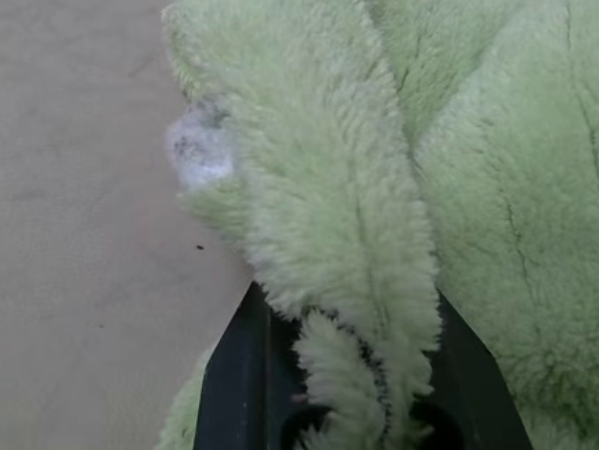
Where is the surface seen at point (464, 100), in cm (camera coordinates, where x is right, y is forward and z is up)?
(2.8, 9.4, 2.1)

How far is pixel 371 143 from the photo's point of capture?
70 mm

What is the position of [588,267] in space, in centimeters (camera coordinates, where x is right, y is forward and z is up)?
(4.0, 7.8, -0.6)

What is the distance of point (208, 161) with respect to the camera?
0.077 meters

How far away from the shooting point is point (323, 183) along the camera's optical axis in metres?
0.065

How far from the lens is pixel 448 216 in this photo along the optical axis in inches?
3.34

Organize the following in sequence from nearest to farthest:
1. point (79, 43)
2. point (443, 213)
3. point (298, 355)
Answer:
point (298, 355), point (443, 213), point (79, 43)

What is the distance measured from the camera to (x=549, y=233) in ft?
0.266

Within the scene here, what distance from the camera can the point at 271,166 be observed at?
6.7 cm

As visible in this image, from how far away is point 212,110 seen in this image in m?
0.074

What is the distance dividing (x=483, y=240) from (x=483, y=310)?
1.1 cm

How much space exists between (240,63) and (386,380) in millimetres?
45

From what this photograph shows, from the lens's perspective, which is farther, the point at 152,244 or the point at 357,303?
the point at 152,244

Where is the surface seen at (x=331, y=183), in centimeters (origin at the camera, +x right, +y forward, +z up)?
(0.4, 6.5, 0.5)

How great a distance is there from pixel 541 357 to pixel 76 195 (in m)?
0.089

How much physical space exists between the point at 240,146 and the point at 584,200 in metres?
0.050

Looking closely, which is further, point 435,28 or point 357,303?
point 435,28

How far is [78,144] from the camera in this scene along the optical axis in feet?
0.376

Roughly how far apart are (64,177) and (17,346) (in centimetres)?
3.5

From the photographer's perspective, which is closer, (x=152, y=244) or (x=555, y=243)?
(x=555, y=243)

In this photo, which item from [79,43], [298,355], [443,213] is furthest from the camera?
[79,43]

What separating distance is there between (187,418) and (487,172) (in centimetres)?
6.0

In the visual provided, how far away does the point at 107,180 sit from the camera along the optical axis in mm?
114
